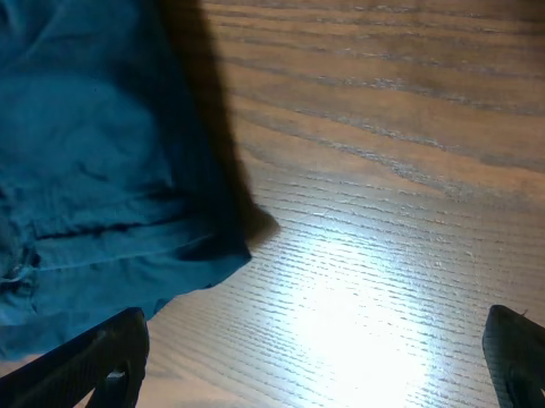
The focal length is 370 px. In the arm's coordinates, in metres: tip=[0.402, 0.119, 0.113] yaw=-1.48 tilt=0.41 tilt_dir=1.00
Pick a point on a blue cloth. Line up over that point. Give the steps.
Blue cloth: at (95, 226)
Where the gripper would land: (385, 226)
Gap right in the image ~ -0.158 m
Gap up in the image ~ -0.001 m
Image right, in the arm's axes = (cos(yaw), sin(yaw)) = (cos(-1.48), sin(-1.48)) = (0.091, -0.996)
Image up, in the arm's axes = (-sin(yaw), cos(yaw)) = (0.996, 0.091)
Move = gap right * image right + gap up * image up = -0.158 * (0.091, -0.996) + (-0.001) * (0.996, 0.091) = (-0.015, 0.157) m
Target = tip + move = (0.402, 0.119) + (-0.015, 0.157) = (0.387, 0.276) m
Distance to move = sqrt((-0.015)**2 + 0.157**2) = 0.158 m
Lined up already (within 0.02 m)? 0.158 >= 0.02, so no
